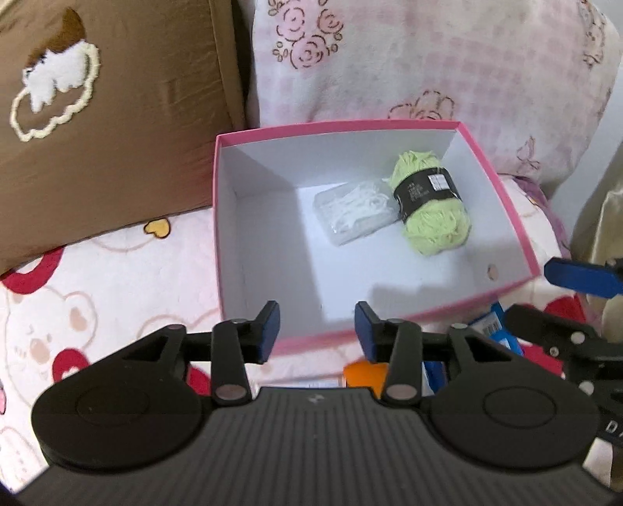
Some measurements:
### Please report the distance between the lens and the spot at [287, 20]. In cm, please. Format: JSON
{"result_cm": 20.6}

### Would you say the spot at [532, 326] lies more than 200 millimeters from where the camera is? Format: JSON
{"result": false}

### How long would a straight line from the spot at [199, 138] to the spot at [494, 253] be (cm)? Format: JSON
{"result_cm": 33.6}

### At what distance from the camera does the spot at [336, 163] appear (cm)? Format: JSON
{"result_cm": 33.1}

